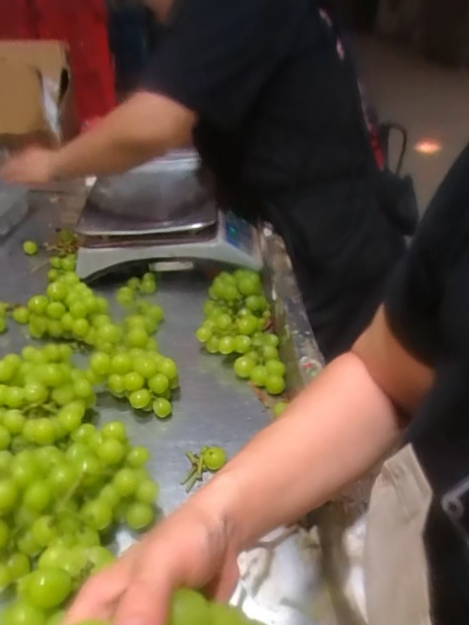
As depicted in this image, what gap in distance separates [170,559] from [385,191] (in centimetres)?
78.8

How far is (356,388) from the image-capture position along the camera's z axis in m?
0.361

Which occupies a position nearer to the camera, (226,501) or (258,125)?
(226,501)

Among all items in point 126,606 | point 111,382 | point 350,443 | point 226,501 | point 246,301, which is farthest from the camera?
point 246,301

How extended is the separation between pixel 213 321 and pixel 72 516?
34.9cm

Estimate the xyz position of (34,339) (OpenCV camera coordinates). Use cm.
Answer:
(-31.0, 4.2, 73.2)

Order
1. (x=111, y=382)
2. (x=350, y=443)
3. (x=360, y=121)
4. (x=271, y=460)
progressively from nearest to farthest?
(x=271, y=460)
(x=350, y=443)
(x=111, y=382)
(x=360, y=121)

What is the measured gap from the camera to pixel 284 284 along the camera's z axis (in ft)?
2.405

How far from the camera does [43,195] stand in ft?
3.611

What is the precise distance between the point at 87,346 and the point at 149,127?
0.335 m

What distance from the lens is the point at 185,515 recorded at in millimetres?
246

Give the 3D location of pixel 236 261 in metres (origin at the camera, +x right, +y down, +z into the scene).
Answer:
(0.003, -0.093, 0.860)

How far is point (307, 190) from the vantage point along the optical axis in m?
0.782

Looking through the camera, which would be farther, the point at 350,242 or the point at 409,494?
the point at 350,242

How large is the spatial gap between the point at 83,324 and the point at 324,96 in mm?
546

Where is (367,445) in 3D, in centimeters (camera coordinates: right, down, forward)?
(9.8, 9.8, 34.2)

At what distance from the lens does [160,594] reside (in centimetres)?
19.1

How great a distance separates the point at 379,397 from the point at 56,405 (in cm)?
37.0

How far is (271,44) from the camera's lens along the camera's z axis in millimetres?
691

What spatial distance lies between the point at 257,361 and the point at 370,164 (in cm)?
40.3

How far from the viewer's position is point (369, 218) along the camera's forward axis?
0.832 m

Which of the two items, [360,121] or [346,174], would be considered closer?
[346,174]

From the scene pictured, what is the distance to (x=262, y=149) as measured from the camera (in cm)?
79.6
